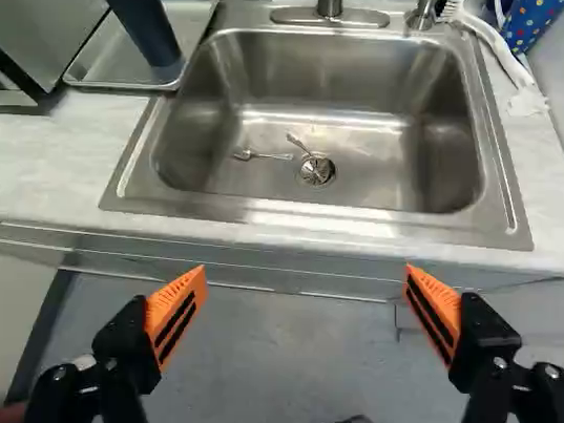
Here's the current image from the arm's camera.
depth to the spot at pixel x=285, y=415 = 892mm.
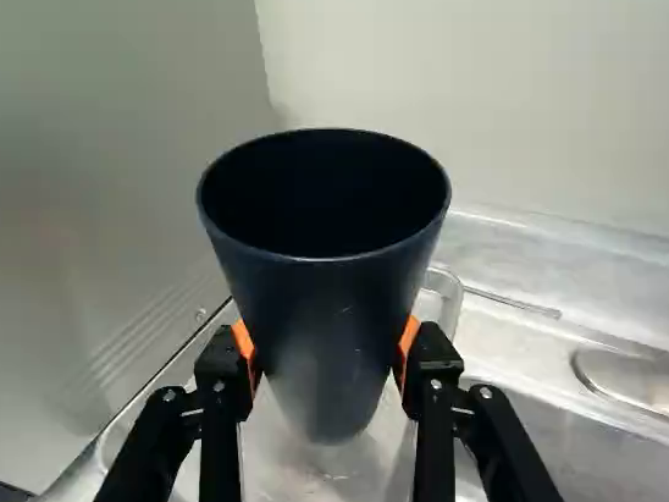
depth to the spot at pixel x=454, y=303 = 323mm.
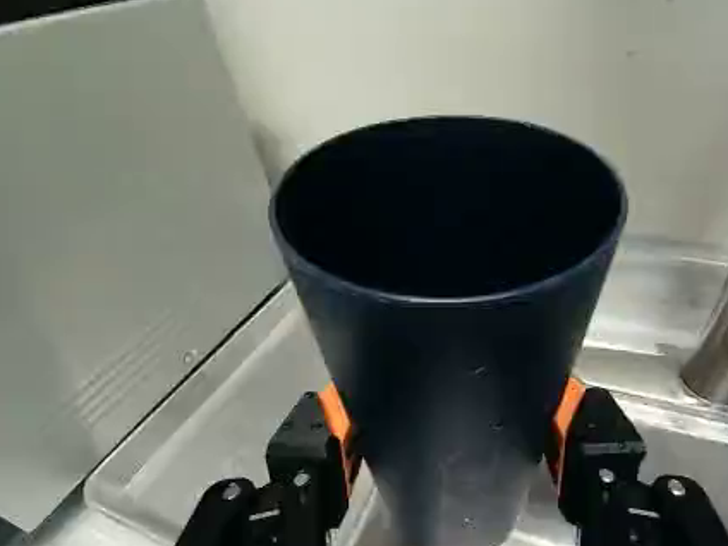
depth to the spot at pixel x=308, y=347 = 500mm.
